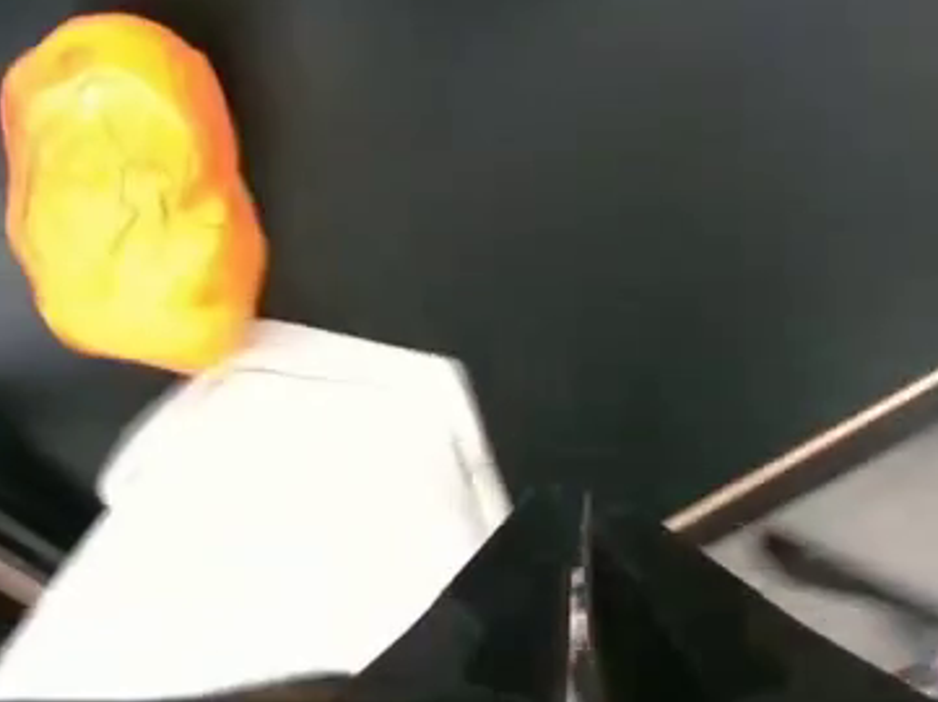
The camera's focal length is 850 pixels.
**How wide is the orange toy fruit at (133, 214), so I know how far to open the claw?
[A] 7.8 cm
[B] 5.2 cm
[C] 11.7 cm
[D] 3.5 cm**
B

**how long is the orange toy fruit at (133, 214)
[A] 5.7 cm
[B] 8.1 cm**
B

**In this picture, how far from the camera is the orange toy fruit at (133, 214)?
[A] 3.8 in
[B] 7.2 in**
B

